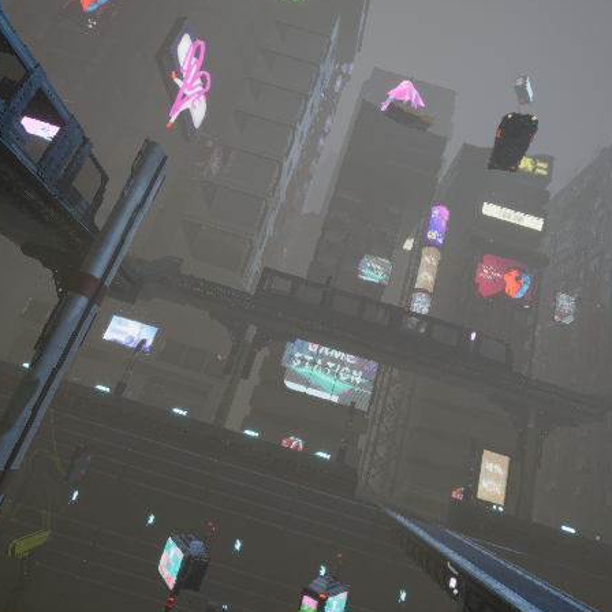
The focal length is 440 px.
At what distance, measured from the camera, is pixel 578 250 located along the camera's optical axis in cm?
5737

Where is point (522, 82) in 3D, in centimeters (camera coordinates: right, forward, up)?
(3015, 5700, 3115)

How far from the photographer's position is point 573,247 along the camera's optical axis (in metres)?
58.7

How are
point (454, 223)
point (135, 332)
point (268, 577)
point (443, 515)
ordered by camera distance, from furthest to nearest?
point (454, 223) → point (135, 332) → point (443, 515) → point (268, 577)

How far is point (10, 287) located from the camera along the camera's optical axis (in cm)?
5726

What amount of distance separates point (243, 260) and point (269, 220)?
8999 millimetres

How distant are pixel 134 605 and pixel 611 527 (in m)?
43.0

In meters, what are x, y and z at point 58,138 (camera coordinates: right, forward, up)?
(-10.06, 18.00, 6.90)

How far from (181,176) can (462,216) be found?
3630cm

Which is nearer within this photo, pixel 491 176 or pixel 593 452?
pixel 593 452

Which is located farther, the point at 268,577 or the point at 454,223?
the point at 454,223

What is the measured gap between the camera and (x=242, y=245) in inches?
2142

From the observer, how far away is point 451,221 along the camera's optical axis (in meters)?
56.2

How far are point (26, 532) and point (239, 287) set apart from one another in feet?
95.8

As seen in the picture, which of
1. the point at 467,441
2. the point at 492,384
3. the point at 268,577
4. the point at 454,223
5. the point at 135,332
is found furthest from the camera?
the point at 454,223

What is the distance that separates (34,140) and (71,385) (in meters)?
38.6

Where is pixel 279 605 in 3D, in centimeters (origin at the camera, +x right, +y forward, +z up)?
(-163, 3036, -1953)

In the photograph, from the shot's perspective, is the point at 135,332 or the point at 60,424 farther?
the point at 135,332

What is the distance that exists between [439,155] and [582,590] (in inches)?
1828

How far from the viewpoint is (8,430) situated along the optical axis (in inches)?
773

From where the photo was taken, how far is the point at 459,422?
44.5 meters

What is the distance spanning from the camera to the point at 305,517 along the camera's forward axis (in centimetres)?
3205

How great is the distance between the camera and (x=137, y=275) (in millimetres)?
29479
